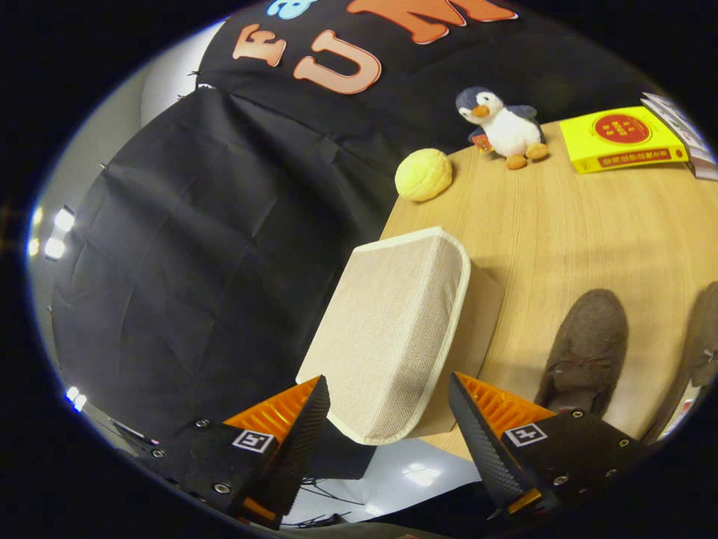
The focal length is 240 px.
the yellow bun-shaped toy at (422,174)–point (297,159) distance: 724 mm
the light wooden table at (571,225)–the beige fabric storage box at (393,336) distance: 334 mm
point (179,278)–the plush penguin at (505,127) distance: 1156 mm
